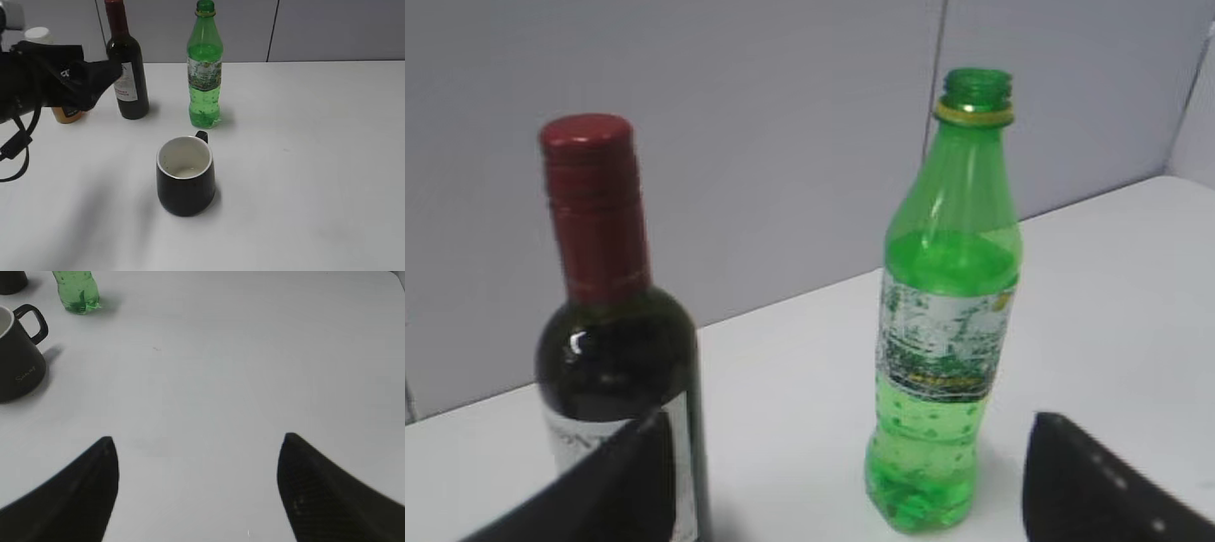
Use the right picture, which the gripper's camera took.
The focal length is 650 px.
Q1. State the lateral offset of the dark wine bottle at (x=620, y=373) with respect to the gripper tips. [m]
A1. 0.072 to the left

Q2. Project the fingertip-to-dark wine bottle at (x=620, y=373) vector onto the approach axis: how long is it, in m? Leave out the unit.
A2. 0.086

